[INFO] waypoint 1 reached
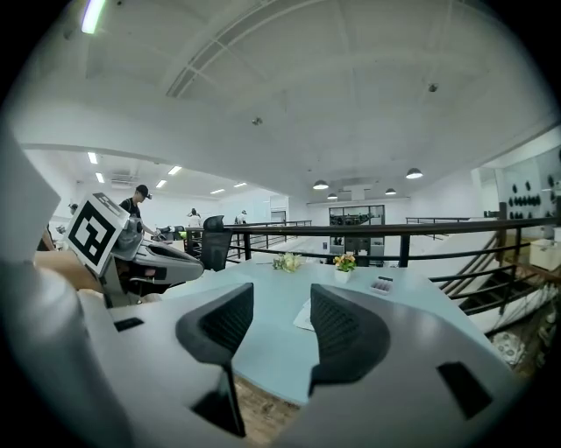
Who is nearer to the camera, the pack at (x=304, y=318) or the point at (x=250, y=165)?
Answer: the pack at (x=304, y=318)
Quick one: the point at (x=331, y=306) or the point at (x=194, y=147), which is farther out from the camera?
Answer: the point at (x=194, y=147)
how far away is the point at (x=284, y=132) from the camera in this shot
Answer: about 3.11 m
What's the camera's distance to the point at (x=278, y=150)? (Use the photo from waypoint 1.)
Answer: about 3.90 m
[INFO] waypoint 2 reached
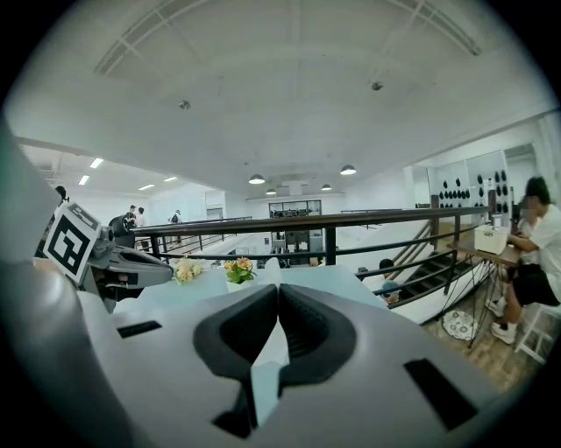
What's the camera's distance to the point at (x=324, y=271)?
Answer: about 0.59 m
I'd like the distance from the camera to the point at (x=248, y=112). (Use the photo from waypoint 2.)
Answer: about 2.51 m
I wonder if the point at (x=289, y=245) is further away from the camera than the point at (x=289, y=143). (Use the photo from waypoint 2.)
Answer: yes
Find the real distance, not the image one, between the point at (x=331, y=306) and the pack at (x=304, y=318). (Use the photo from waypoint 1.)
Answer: about 0.36 m
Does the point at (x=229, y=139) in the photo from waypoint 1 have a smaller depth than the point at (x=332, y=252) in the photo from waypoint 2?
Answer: no
